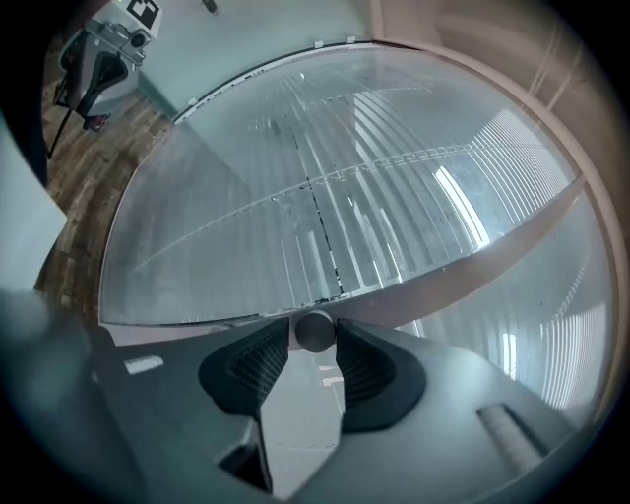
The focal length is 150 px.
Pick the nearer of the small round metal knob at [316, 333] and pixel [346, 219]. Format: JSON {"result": "small round metal knob at [316, 333]"}
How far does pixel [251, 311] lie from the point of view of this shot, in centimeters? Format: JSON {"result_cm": 16.0}
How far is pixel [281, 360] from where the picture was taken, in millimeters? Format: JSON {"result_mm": 80}
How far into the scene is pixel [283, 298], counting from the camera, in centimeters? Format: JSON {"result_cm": 15.9}
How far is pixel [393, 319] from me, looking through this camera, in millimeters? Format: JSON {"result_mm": 113}
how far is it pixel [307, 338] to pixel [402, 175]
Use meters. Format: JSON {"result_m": 0.226}
